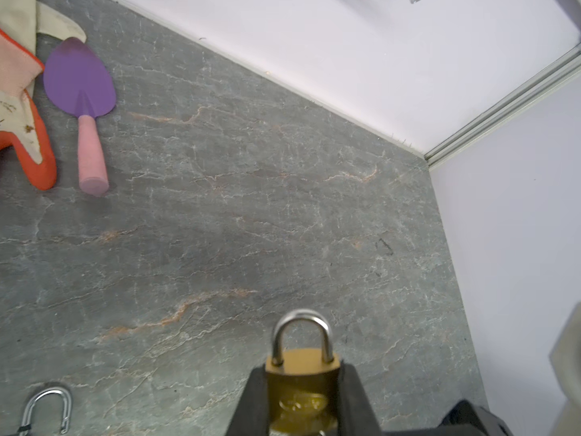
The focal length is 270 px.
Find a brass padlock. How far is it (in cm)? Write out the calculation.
Location: (301, 371)
Opposite edges: (266, 372), (338, 372)
Size in pixels = 338 - 266 = 72 px
Physical size ~ 2.3 cm
Depth = focal length * physical size / size in pixels = 270 * 2.3 / 72 = 8.6 cm
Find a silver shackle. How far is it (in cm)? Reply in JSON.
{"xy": [55, 390], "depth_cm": 23.9}
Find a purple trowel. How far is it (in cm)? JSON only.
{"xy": [77, 77], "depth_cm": 34.3}
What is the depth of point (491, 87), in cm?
63.2
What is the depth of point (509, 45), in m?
0.55
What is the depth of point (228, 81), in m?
0.49
